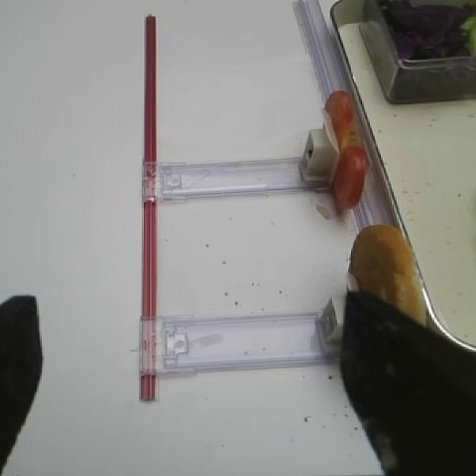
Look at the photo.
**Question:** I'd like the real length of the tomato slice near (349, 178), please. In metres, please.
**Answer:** 0.048 metres

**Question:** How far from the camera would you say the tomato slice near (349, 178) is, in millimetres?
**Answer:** 343 millimetres

